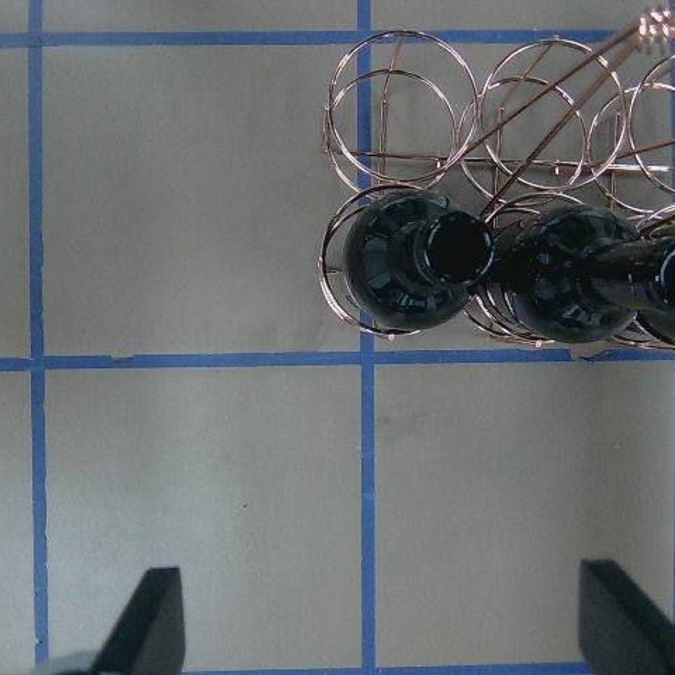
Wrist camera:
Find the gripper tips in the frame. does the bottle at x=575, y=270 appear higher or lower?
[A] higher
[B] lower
A
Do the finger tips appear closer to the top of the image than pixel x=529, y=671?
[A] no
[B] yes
B
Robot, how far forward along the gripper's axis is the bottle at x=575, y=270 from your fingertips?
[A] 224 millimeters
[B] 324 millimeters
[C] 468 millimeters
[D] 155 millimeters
D
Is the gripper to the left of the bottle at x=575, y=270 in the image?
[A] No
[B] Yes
B
